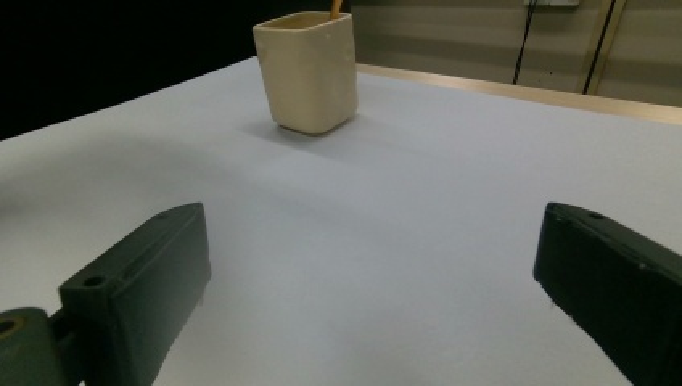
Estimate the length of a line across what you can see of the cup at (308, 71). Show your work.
Real span ≈ 9.6 cm
Opposite edges: (264, 81), (354, 61)
Span in pixels = √((354 − 264)² + (81 − 61)²) = 92 px
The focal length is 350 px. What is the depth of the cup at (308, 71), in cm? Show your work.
Depth = focal length × real span / span in pixels = 350 × 9.6 / 92 = 36.5 cm
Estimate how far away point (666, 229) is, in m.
0.222
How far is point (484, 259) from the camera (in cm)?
21.8
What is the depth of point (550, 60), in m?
1.273
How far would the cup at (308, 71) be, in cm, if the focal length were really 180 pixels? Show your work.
Depth = focal length × real span / span in pixels = 180 × 9.6 / 92 = 18.8 cm
